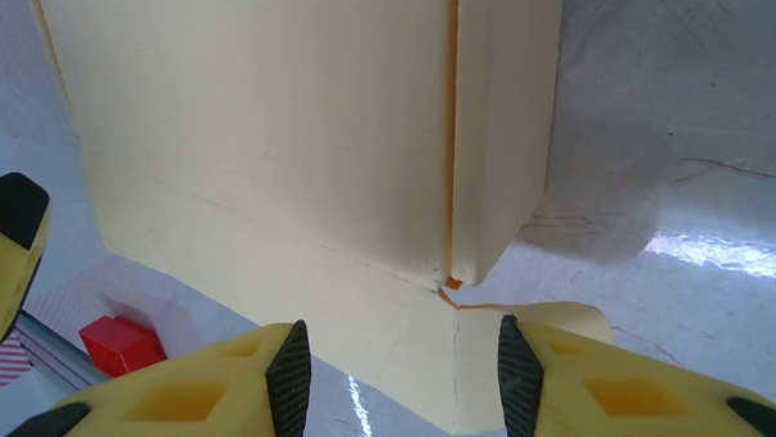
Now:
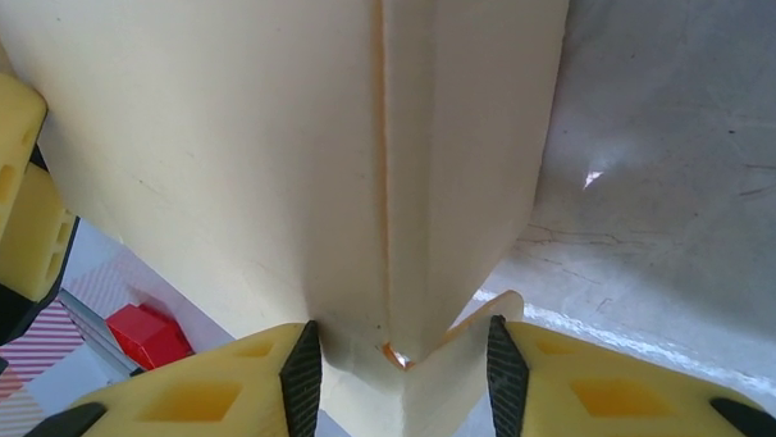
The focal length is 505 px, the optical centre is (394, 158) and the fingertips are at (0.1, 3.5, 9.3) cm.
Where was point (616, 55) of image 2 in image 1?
[591, 76]
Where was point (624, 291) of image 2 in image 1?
[591, 264]
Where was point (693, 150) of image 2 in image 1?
[644, 148]
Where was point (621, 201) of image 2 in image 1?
[591, 189]
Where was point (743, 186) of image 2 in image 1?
[678, 174]
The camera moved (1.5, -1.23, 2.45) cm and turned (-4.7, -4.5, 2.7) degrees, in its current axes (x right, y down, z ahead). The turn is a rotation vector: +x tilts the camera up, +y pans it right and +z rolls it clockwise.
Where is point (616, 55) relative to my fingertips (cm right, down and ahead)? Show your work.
Same point in image 1: (591, 76)
Lens distortion: small
With the camera's turn undone = (591, 76) rotated by (4.7, 4.5, -2.7) degrees = (637, 18)
Parallax in y = 18 − 55 = -37 px
Pixels from centre = 18 − 158 = -140 px
Depth = (focal length × move down − pixels from centre × move ahead) / parallax = (505 × (-1.23) − (-140) × 2.45) / (-37) = (-621.15 − (-343)) / (-37) = -278.15 / (-37) = 7.5 cm
Right of the camera = (x − centre x) × depth / focal length = (616 − 394) × 7.5 / 505 = 3.3 cm
Down from the camera = (y − centre y) × depth / focal length = (55 − 158) × 7.5 / 505 = -1.5 cm
From the fingertips = (right, down, depth) − fingertips = (3.3, -1.5, 7.5) − (0.1, 3.5, 9.3) = (3.2, -5.0, -1.8) cm
Between the fingers? no
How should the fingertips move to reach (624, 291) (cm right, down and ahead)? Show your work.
Same point in image 1: (591, 264)
Lens distortion: small
With the camera's turn undone = (591, 264) rotated by (4.7, 4.5, -2.7) degrees = (639, 214)
Parallax in y = 214 − 291 = -77 px
Pixels from centre = 214 − 158 = 56 px
Depth = (focal length × move down − pixels from centre × move ahead) / parallax = (505 × (-1.23) − 56 × 2.45) / (-77) = (-621.15 − 137.2) / (-77) = -758.35 / (-77) = 9.8 cm
Right of the camera = (x − centre x) × depth / focal length = (624 − 394) × 9.8 / 505 = 4.5 cm
Down from the camera = (y − centre y) × depth / focal length = (291 − 158) × 9.8 / 505 = 2.6 cm
From the fingertips = (right, down, depth) − fingertips = (4.5, 2.6, 9.8) − (0.1, 3.5, 9.3) = (4.4, -0.9, 0.5) cm
Between the fingers? maybe
